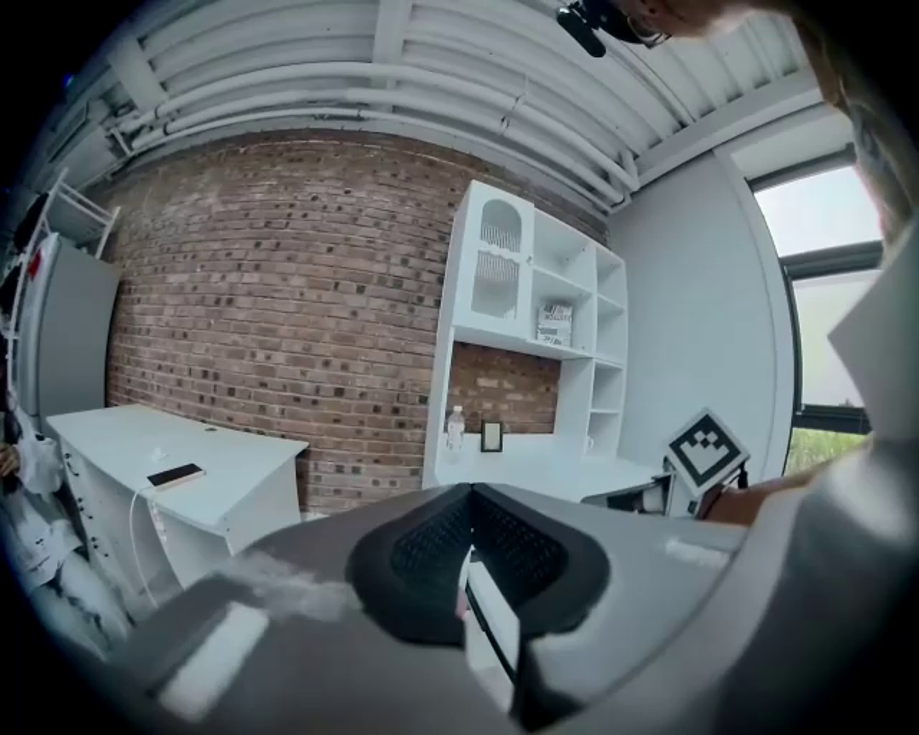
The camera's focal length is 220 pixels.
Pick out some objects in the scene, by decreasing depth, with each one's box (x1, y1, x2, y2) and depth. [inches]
1. clear plastic bottle: [447, 406, 465, 462]; 31.3 in
2. white metal rack: [424, 182, 653, 500]; 30.3 in

